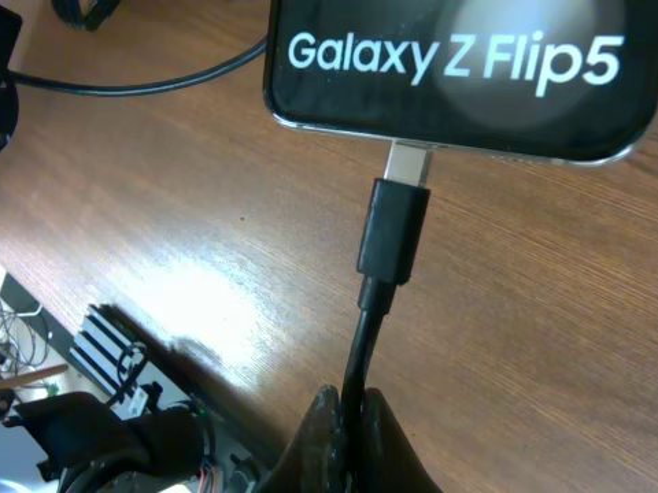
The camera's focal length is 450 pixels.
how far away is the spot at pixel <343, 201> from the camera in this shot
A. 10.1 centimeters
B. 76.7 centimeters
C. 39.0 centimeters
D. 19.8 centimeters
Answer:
C
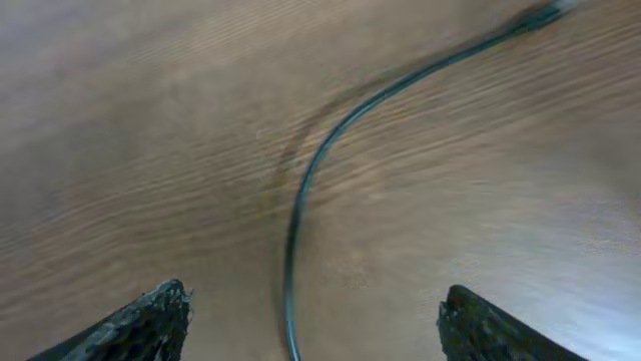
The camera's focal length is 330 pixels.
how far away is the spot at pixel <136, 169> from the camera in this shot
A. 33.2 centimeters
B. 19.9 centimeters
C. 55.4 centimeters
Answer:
B
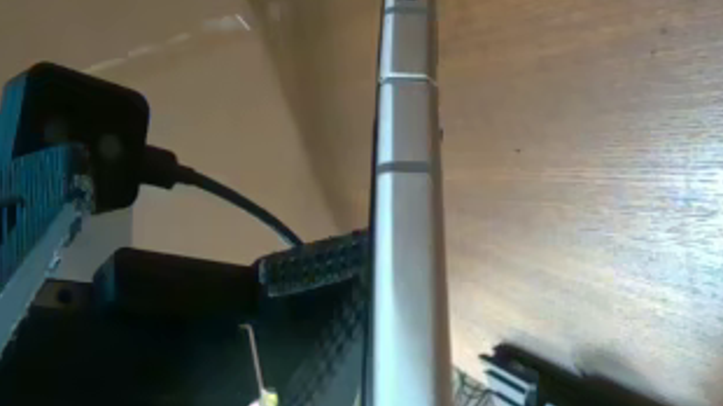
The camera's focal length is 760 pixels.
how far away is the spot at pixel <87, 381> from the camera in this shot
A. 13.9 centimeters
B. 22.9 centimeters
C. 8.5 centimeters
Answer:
B
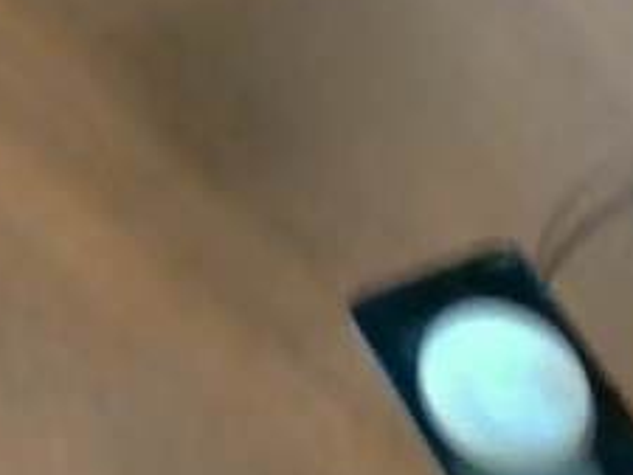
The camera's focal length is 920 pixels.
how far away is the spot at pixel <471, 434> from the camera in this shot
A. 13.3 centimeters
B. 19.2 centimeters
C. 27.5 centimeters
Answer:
C
